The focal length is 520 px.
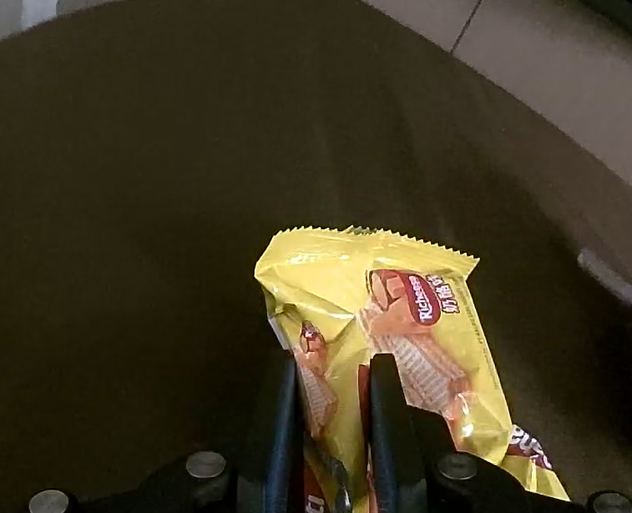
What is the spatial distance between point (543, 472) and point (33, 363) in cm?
14.2

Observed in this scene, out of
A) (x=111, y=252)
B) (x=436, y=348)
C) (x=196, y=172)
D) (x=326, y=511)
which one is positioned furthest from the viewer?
(x=196, y=172)

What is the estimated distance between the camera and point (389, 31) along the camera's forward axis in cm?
36.4

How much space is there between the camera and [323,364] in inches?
4.70

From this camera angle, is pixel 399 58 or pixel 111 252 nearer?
pixel 111 252

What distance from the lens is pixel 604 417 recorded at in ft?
0.610

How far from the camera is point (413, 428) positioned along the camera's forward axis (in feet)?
0.300

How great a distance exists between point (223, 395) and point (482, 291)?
0.121 metres

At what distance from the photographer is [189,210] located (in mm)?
178

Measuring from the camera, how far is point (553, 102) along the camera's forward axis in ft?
1.213

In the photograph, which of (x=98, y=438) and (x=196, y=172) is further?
(x=196, y=172)

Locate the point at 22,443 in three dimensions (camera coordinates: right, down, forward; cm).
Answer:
(-7.4, 4.8, 10.8)

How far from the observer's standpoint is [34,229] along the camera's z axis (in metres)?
0.147

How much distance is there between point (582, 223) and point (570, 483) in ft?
0.580

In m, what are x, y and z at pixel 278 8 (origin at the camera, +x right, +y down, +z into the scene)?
(-0.026, -0.166, 0.318)

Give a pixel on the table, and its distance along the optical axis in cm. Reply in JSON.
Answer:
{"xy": [35, 211], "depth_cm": 15.1}

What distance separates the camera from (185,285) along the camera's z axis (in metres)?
0.157

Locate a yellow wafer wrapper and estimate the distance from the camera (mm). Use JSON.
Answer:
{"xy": [394, 328], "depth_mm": 131}

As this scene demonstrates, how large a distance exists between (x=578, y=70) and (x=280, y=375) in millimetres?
361
